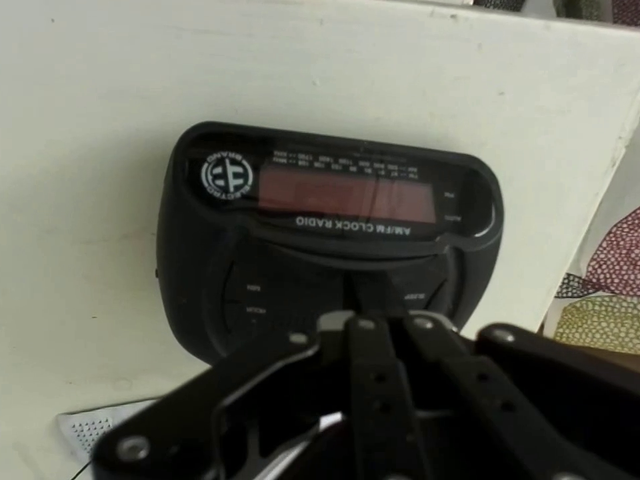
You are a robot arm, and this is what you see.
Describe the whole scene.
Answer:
A black clock radio sits on a white surface, appearing upside down from the camera's view. A dark mechanical gripper reaches in from the bottom of the picture and overlaps the radio. Patterned fabric with rounded, colorful shapes is visible at the right edge.
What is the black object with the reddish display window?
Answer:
An AM/FM clock radio
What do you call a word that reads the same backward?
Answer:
A palindrome
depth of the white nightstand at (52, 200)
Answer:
about 19.5cm
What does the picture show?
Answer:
A dark gripper is positioned over a black clock radio on a white surface.
